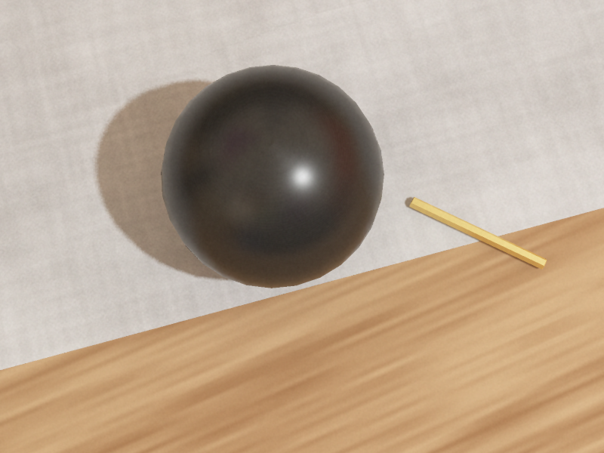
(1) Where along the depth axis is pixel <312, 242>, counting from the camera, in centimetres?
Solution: Estimated at 24.6 cm.
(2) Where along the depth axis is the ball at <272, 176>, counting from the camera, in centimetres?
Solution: Estimated at 23.8 cm.
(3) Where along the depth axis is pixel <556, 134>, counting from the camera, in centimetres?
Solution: Estimated at 30.9 cm.
